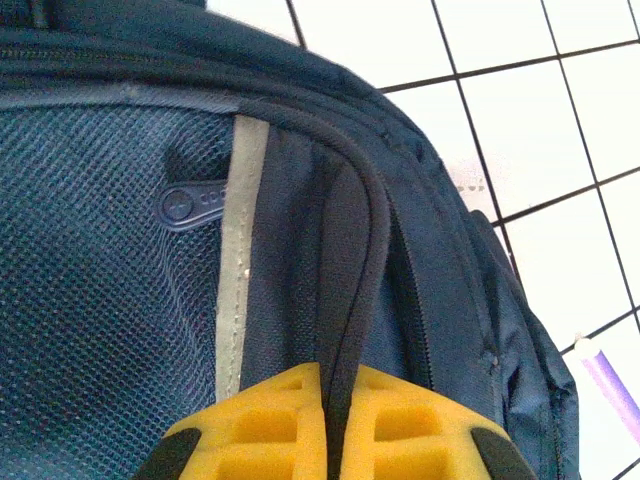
Point (459,79) appears at a camera distance of 0.260 m.
The z-distance from the camera to point (592,253) is 0.290 m.
The Euclidean distance from point (265,430) to point (487,170) measures 0.240 m.
Looking at point (487,170) and point (265,430), the camera sits closer to point (265,430).
The camera is separated from point (380,436) by 0.073 m.
The vector from point (224,393) to point (380,436) has a length of 0.081 m.
Relative to the camera, point (224,393) sits at a depth of 0.138 m.
